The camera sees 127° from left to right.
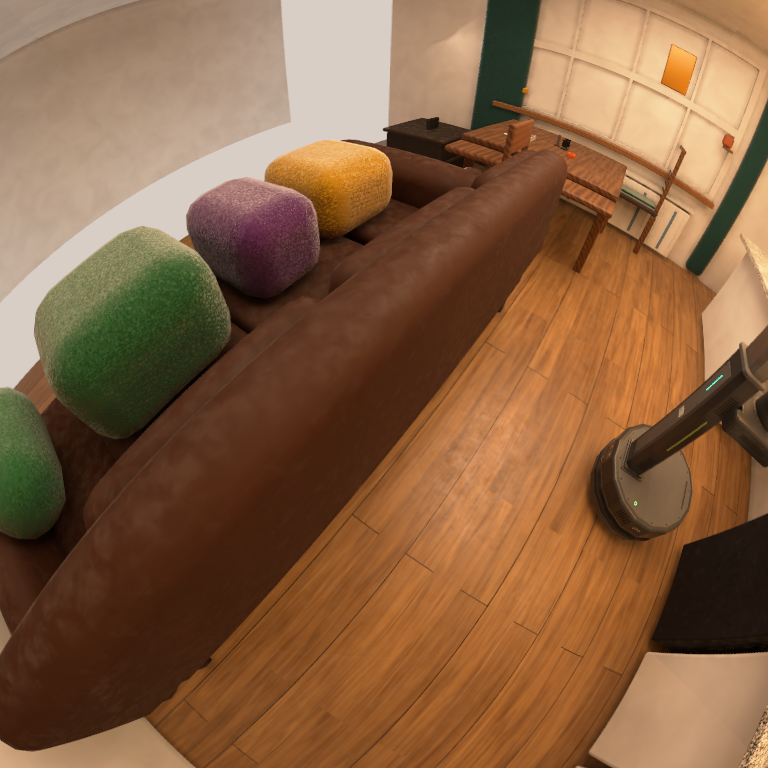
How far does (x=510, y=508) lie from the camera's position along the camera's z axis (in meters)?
1.415

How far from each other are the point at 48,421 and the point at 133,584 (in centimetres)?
140.4

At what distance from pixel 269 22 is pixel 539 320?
18.631 ft

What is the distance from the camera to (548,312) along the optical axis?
209.6 cm

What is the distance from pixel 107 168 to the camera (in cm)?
274.9

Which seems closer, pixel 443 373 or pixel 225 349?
pixel 443 373

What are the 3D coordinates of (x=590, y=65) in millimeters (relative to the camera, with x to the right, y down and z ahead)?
(1950, -3008, 1853)

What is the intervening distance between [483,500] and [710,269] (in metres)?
3.660

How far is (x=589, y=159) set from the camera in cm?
210.6

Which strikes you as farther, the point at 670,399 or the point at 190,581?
the point at 670,399

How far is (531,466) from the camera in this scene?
152.4 centimetres

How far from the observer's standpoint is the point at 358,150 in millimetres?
1365

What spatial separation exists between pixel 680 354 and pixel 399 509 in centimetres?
239.1

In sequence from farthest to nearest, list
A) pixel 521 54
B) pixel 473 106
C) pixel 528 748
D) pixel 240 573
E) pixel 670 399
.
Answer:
pixel 473 106, pixel 521 54, pixel 670 399, pixel 528 748, pixel 240 573

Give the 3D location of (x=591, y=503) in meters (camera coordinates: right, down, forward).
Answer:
(1.009, 0.581, 1.412)

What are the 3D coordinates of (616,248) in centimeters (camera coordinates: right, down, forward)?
(226.2, -131.8, 267.1)

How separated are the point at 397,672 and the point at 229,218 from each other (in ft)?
5.926

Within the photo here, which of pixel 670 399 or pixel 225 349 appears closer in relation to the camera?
pixel 225 349

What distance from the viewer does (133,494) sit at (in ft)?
1.229

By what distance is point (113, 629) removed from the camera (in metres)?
0.290

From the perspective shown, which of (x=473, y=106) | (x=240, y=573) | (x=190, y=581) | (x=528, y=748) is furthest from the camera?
(x=473, y=106)

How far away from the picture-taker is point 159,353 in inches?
33.20

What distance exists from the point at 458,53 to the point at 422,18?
64.0 cm
